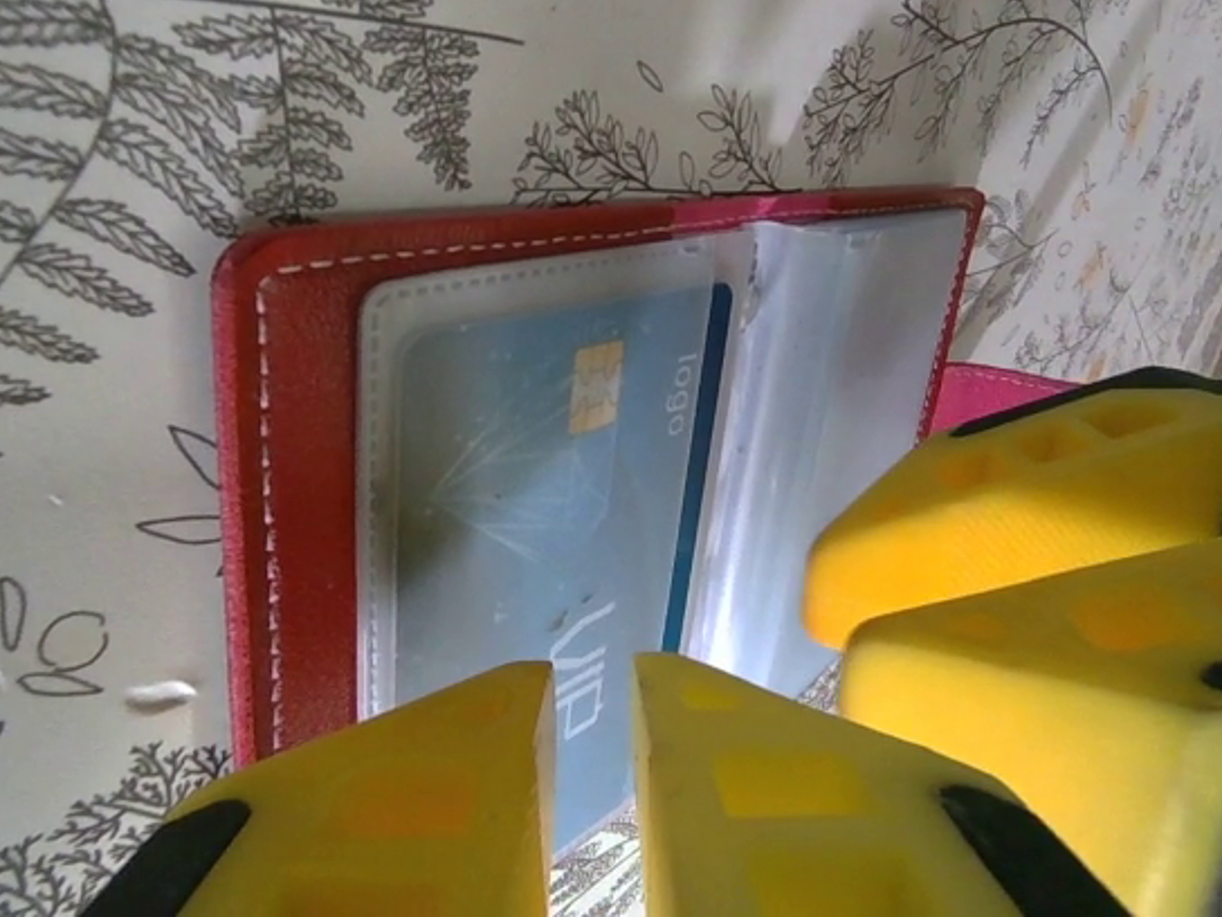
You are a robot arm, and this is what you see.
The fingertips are 26 millimeters off the table.
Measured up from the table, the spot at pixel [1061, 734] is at 64 millimeters.
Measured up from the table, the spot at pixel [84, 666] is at 0 millimeters.
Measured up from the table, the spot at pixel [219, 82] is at 0 millimeters.
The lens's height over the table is 74 millimeters.
